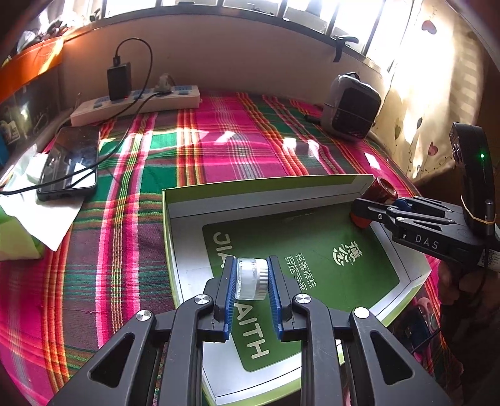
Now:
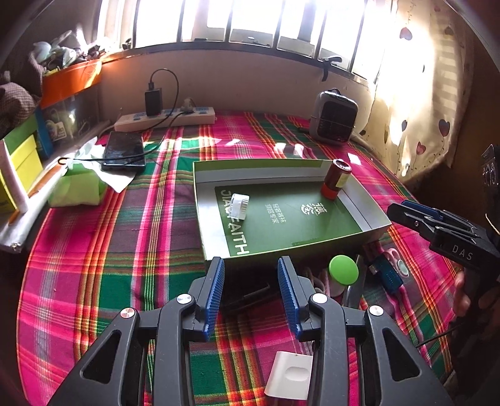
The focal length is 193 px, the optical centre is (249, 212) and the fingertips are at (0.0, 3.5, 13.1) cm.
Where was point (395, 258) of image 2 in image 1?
[428, 311]
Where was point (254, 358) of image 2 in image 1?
out of view
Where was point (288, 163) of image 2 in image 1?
[310, 182]
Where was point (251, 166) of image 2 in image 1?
[259, 190]
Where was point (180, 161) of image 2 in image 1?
[147, 176]
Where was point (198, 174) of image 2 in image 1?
[175, 207]
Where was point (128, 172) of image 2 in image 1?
[73, 199]
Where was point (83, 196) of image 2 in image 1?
[18, 248]
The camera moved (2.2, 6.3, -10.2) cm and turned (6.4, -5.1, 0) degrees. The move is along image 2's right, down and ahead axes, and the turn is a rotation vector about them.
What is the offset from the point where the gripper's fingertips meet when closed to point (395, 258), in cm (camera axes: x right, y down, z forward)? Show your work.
Same point in image 1: (428, 311)
Lens distortion: too large to triangulate
Depth by eye ≈ 19.1 cm
Right of the camera ≈ 18.8 cm
Down from the camera ≈ 5.9 cm
Offset = (right, down, depth) - fingertips = (18.8, 5.9, 19.1) - (0.0, 3.5, 13.1) = (18.8, 2.4, 6.0) cm
Between the fingers? no
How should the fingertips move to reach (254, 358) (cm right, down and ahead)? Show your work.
Same point in image 1: out of view, so can't triangulate
Depth by eye ≈ 12.4 cm
Right of the camera ≈ 0.4 cm
Down from the camera ≈ 12.0 cm
Offset = (right, down, depth) - fingertips = (0.4, 12.0, 12.4) - (0.0, 3.5, 13.1) = (0.4, 8.5, -0.7) cm
Between the fingers? no
